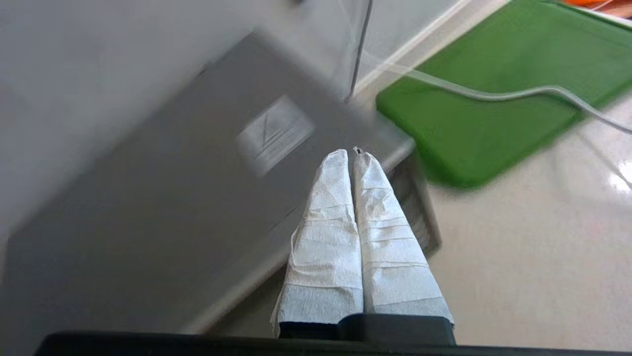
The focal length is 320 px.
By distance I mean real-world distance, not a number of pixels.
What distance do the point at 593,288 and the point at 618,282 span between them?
0.026m

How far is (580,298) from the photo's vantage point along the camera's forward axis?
0.385 m

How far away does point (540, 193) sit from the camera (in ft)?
1.481

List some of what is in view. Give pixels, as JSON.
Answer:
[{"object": "white cable", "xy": [519, 92]}, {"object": "microwave", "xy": [173, 198]}]

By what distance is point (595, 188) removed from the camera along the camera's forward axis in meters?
0.424

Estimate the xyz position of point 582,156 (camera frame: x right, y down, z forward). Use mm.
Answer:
(376, -32, 447)

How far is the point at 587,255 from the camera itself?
39.8 cm

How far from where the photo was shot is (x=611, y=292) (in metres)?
0.375

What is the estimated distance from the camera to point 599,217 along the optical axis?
1.342ft

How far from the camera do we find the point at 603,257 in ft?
1.282

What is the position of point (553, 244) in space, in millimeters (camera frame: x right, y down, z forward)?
(315, 87, 420)

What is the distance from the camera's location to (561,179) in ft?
1.465
